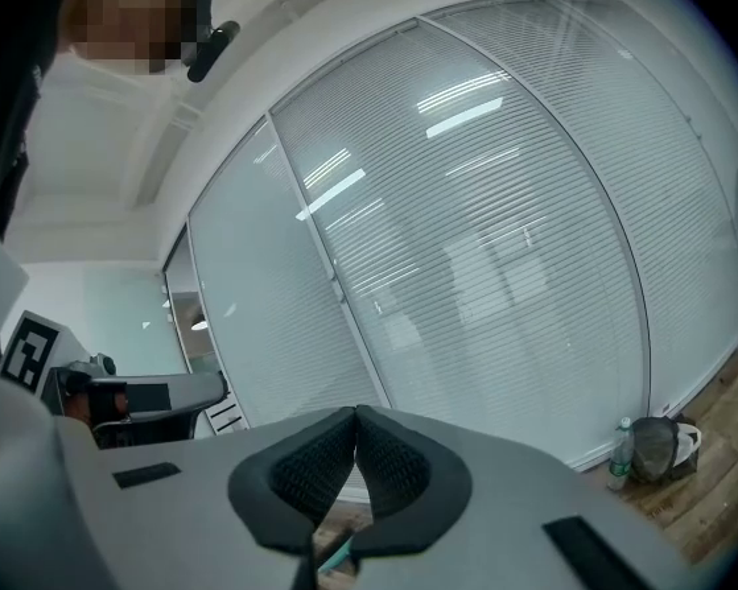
For my depth test, please say which of the spot at pixel 379,219 and the spot at pixel 244,199 is the farther object. Reply in plain English. The spot at pixel 244,199 lies farther out.
The spot at pixel 363,262 vs the spot at pixel 244,277: is the first one farther from the camera? Nope
What's the depth of the spot at pixel 428,326 in this frame? Reply in plain English. I'd say 68.7 cm.
From where this photo was taken, how far away is the spot at pixel 506,388? Reply in plain English. It's 59.1 cm away.
What's the distance to the spot at pixel 305,292 from the camera position? Reply in plain English. I'd estimate 85.2 cm.
The spot at pixel 428,326 is how far from the spot at pixel 305,292? Reply in plain English. Estimated: 53.1 cm.
